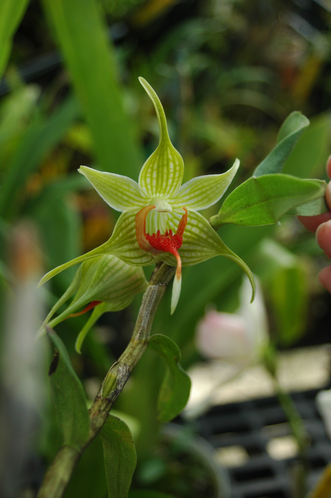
Would the orchid flower seen at (161, 211) go between two walls 4 inches apart?
Yes
Actual length of the striped petal seen at (162, 158), please. Reply in plain English.
Roughly 1.0 inches at its longest.
I'd like to know the width of the striped petal seen at (162, 158). Reply in plain English.
I'd say 0.3 inches.
what length is the green leaf seen at (68, 396)
Reply in plain English.
About 0.9 inches.
